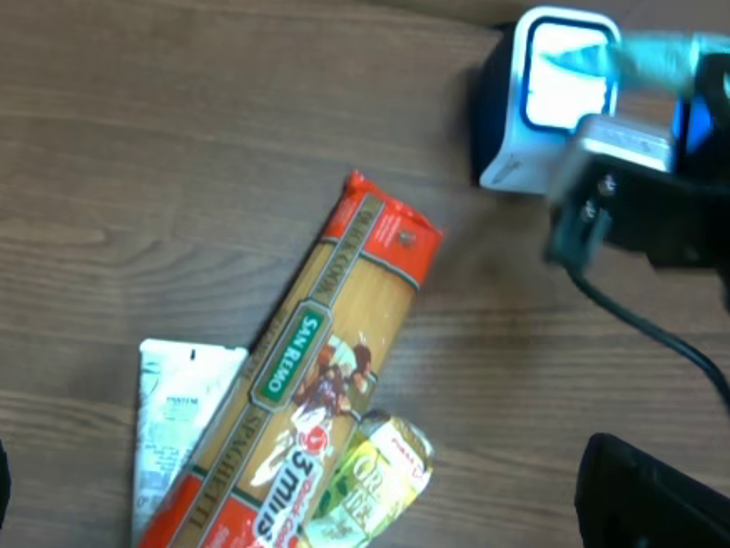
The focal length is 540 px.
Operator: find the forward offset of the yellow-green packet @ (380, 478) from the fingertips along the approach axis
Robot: approximately 178 millimeters
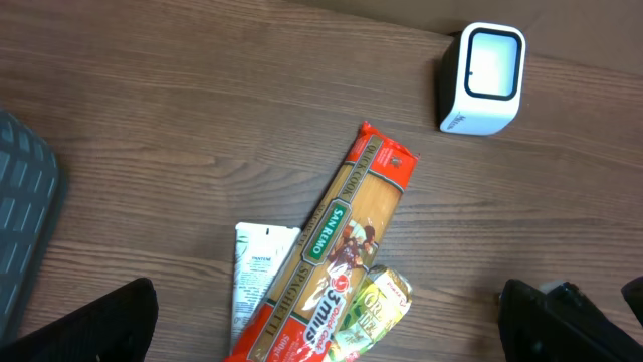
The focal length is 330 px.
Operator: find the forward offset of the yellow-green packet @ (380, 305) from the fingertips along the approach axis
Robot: approximately 179 millimeters
